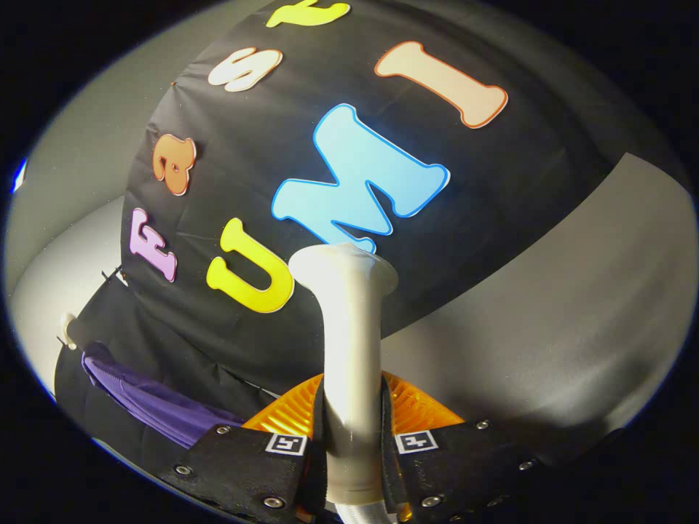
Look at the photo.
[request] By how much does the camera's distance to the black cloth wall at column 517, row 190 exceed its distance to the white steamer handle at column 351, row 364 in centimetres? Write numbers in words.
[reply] twenty-nine centimetres
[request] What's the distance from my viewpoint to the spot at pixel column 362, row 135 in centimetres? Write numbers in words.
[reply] forty-three centimetres
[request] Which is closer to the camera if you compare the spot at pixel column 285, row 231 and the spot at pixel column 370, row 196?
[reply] the spot at pixel column 370, row 196
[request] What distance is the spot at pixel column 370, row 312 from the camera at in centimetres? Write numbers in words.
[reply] thirteen centimetres
